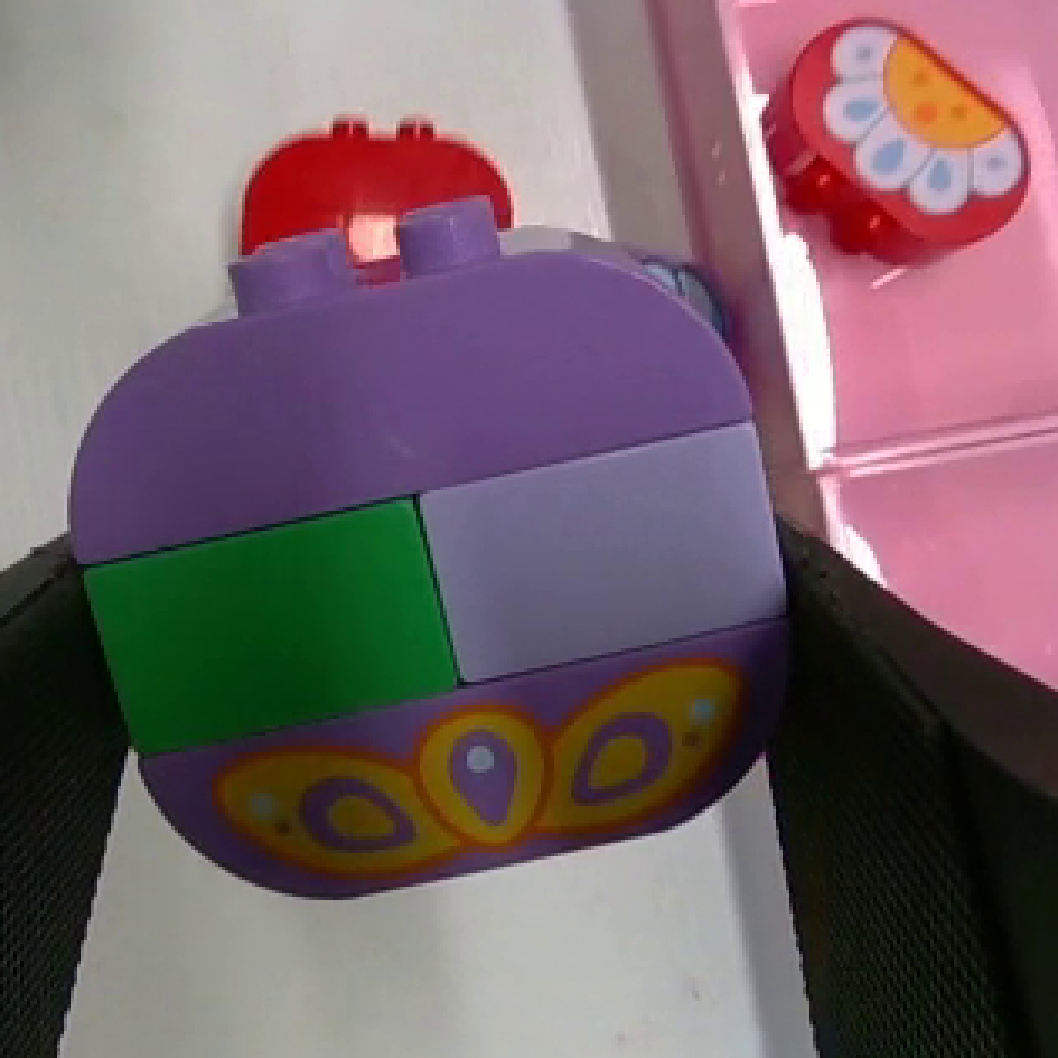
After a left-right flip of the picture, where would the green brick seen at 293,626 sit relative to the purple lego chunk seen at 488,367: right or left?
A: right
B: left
A
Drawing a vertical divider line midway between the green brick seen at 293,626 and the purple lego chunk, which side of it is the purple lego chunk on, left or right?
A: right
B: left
A
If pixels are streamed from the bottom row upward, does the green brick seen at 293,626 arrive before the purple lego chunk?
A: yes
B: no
A
